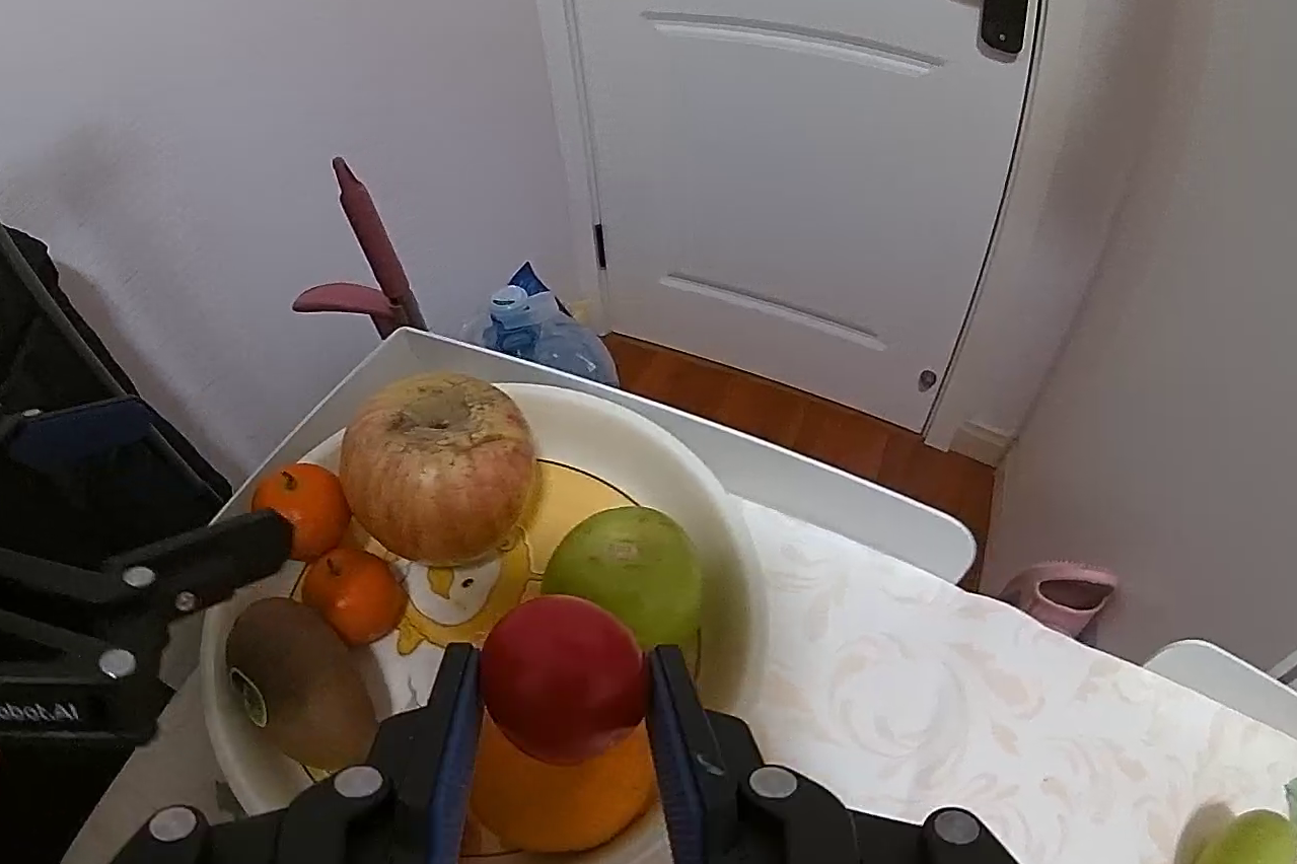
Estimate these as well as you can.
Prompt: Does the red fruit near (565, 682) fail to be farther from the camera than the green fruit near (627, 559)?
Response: Yes

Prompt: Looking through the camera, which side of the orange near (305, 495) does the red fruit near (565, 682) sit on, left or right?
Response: Right

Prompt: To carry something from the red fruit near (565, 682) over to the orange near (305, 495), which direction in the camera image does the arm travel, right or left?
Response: Left

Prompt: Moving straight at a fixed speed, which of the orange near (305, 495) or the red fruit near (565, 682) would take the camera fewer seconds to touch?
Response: The red fruit

